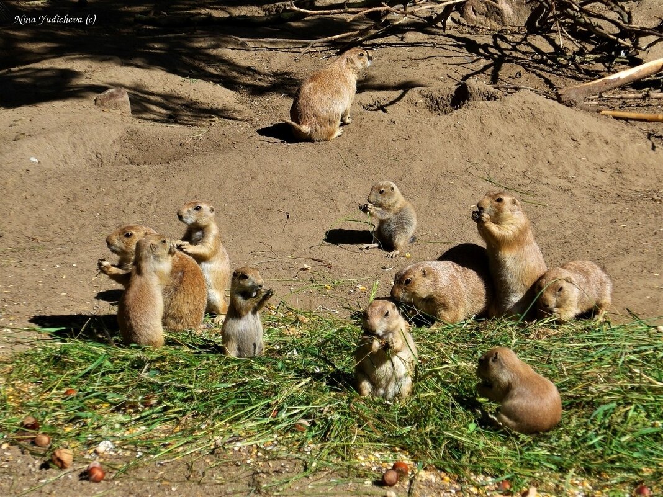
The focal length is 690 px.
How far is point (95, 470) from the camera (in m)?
3.848
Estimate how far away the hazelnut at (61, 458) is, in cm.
397.9
